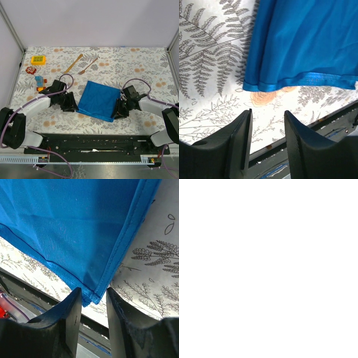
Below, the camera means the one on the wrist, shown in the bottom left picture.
(1) Along the approach direction, how far is the napkin at (58, 224) past the fingertips in cm?
Solution: 3.1 centimetres
(2) For alignment with the napkin at (58, 224), would you move the gripper left or right?
Solution: Left
